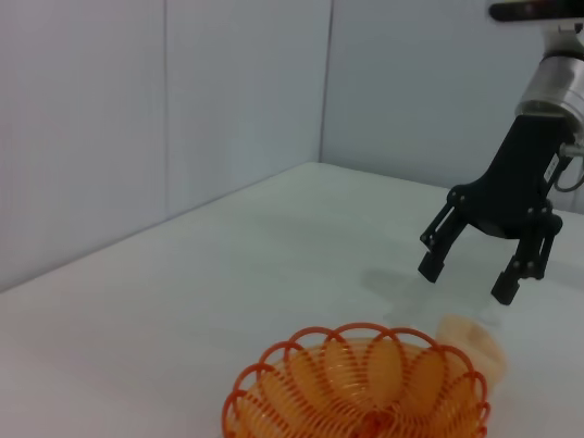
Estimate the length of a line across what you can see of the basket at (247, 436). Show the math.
Real size ≈ 13.1 cm
Edge pixels: (222, 422), (485, 422)
Size in pixels = 485 − 222 = 263 px
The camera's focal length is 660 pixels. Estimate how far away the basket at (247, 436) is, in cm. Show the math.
Depth = focal length × real size / size in pixels = 660 × 13.1 / 263 = 32.9 cm
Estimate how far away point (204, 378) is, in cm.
42.4
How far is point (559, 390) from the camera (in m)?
0.458
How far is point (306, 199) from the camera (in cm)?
80.1
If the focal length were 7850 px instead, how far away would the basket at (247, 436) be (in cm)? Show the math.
Depth = focal length × real size / size in pixels = 7850 × 13.1 / 263 = 391.0 cm
